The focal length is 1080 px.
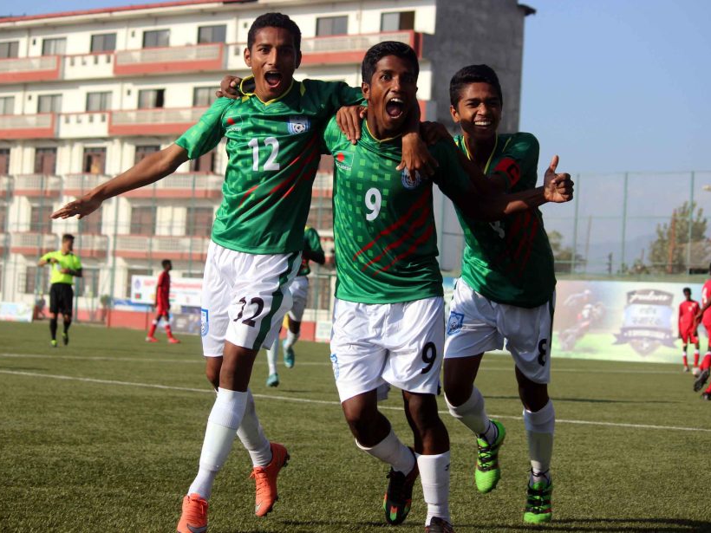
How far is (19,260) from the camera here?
193ft

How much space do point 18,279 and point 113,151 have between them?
28.3 feet

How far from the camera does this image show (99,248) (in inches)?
2145

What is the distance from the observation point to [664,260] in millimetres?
32604

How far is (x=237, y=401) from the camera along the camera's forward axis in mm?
5244

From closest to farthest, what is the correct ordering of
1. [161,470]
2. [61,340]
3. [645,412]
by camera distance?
[161,470]
[645,412]
[61,340]

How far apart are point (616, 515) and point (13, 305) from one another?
4591 centimetres

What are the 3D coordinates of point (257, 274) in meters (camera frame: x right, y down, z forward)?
(-0.48, 0.04, 5.34)

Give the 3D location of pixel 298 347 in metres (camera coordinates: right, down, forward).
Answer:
(-1.55, 2.20, 29.38)

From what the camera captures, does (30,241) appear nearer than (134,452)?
No

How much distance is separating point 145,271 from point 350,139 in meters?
50.5

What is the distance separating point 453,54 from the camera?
172 feet

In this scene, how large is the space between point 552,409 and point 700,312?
11442 mm

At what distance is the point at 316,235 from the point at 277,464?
8.49 metres

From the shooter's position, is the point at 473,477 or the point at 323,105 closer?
the point at 323,105

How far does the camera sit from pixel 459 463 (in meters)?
7.53

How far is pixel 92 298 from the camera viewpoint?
51.9 m

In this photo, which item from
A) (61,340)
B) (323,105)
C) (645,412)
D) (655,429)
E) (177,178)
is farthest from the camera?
(177,178)

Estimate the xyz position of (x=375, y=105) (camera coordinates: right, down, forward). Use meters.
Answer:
(0.09, -0.72, 4.84)

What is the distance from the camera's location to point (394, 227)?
16.0 ft

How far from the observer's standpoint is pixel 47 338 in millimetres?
26154

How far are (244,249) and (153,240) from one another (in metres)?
48.2
